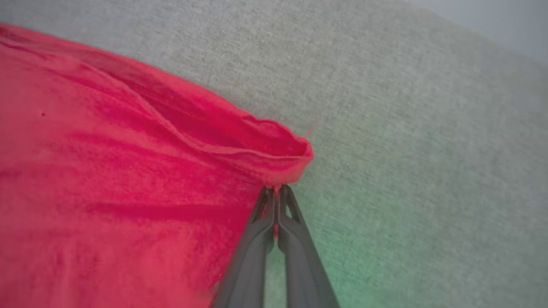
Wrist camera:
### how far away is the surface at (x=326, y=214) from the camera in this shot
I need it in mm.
Approx. 118 millimetres.

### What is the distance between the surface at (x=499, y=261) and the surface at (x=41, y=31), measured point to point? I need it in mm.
Approx. 334 millimetres.

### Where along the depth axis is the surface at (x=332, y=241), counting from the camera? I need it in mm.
Approx. 119 millimetres.

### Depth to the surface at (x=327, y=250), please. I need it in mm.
Approx. 121 millimetres.

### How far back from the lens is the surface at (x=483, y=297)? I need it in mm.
Approx. 119 millimetres.

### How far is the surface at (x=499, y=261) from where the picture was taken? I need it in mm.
Approx. 118 millimetres.

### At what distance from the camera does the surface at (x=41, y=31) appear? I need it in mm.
Approx. 137 millimetres.

